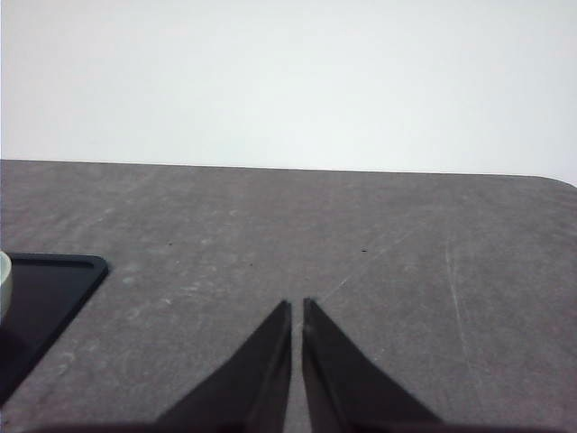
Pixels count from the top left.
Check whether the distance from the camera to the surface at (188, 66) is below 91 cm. yes
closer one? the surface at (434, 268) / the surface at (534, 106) the surface at (434, 268)
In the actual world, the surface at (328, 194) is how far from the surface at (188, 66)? 31.4 cm
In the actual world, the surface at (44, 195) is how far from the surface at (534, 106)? 78.5 cm
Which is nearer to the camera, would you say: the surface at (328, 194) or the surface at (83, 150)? the surface at (328, 194)
